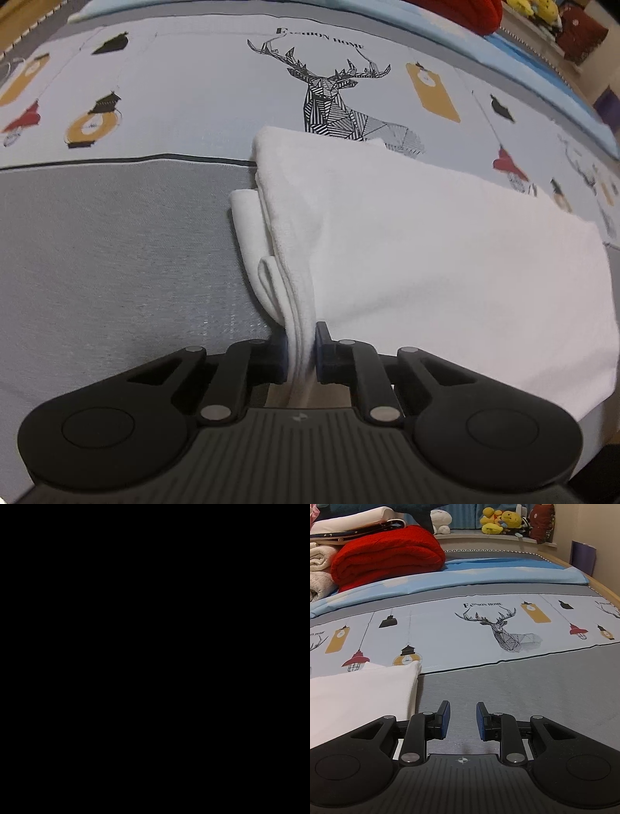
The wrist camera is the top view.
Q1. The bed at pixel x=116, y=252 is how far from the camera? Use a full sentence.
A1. From the viewpoint of this photo, the bed at pixel x=116, y=252 is 0.166 metres away.

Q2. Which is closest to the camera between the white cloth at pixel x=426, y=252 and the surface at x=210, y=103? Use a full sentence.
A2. From the camera's viewpoint, the closer of the white cloth at pixel x=426, y=252 and the surface at x=210, y=103 is the white cloth at pixel x=426, y=252.

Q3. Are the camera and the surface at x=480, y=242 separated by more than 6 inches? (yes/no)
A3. Yes

